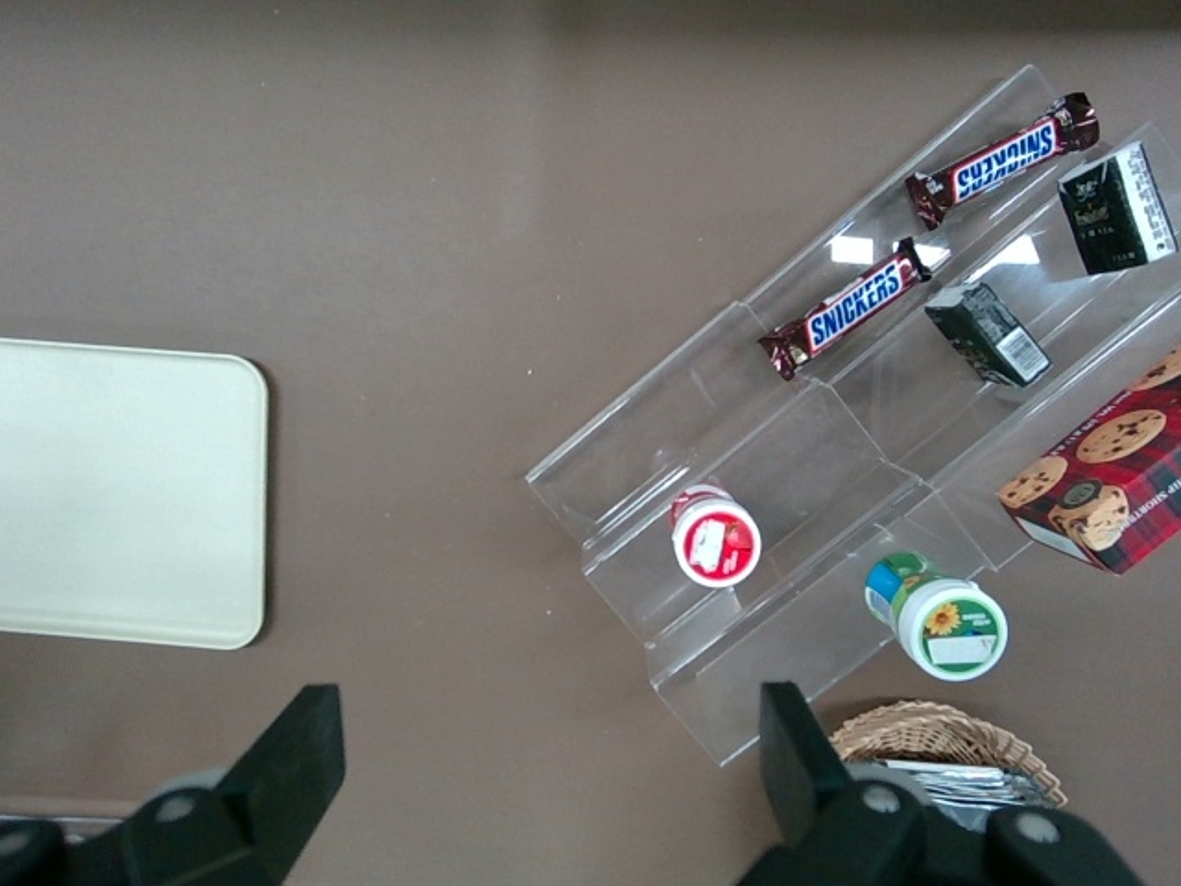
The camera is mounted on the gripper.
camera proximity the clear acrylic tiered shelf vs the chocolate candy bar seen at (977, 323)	the chocolate candy bar
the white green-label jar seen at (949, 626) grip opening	1.9 inches
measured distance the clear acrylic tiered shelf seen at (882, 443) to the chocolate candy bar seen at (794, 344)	5.4 inches
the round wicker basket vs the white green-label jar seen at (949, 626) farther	the round wicker basket
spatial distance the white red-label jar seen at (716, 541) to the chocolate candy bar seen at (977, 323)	9.4 inches
